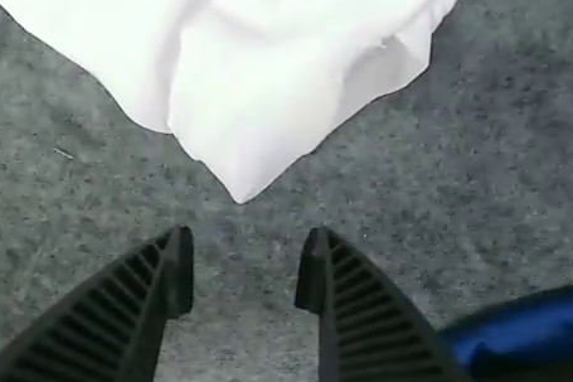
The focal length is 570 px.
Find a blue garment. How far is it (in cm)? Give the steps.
Position in the image: (539, 325)
Opposite edges: (532, 295), (545, 361)
Apparent size = √((545 − 532)² + (361 − 295)²) = 67 px
Physical size ≈ 2.3 cm
Distance from the camera = focal length × physical size / apparent size = 570 × 2.3 / 67 = 19.6 cm
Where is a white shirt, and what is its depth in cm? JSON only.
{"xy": [238, 3], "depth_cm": 16.9}
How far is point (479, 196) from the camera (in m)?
0.194
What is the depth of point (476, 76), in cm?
17.6
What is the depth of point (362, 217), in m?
0.200
